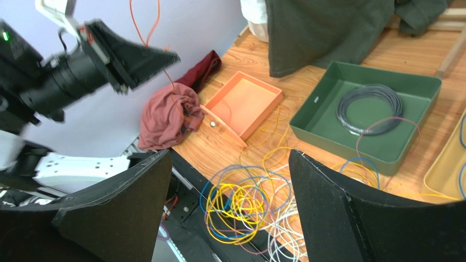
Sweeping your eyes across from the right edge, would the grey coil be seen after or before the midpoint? Before.
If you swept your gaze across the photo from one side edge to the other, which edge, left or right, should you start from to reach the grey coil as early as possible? Right.
